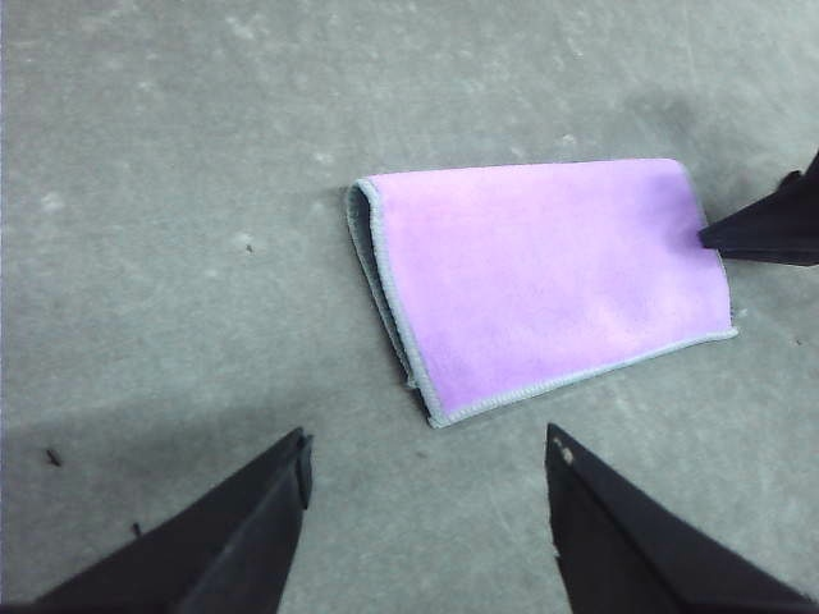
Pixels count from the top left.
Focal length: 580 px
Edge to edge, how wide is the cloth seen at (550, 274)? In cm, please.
12.8 cm.

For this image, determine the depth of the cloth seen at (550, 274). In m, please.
0.324 m.

